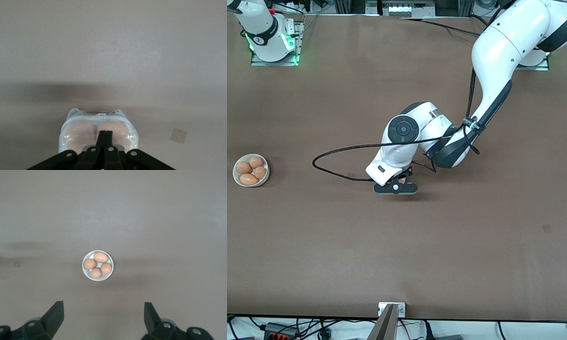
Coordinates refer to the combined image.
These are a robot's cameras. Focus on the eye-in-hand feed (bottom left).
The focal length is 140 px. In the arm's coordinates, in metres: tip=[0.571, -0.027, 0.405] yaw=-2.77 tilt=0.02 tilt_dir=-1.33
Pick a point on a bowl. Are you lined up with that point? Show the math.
Bowl: at (86, 272)
Going straight down, the gripper lands at: (110, 261)
Gap right in the picture ~ -0.097 m
Gap up in the picture ~ -0.044 m
Picture right, in the arm's axes = (cos(yaw), sin(yaw)) = (cos(-2.77), sin(-2.77)) = (-0.932, -0.363)
Picture up, in the arm's axes = (-sin(yaw), cos(yaw)) = (0.363, -0.932)
Move = gap right * picture right + gap up * picture up = -0.097 * (-0.932, -0.363) + (-0.044) * (0.363, -0.932) = (0.074, 0.076) m
Goal = tip + move = (0.571, -0.027) + (0.074, 0.076) = (0.645, 0.049) m
Length of the move = sqrt(0.074**2 + 0.076**2) = 0.106 m
Lined up (within 0.02 m)? 0.106 >= 0.02, so no
